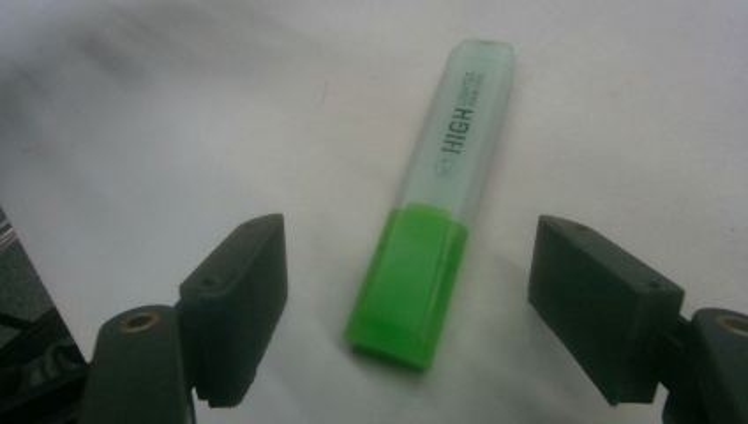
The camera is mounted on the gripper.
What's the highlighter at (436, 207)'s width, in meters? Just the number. 0.024
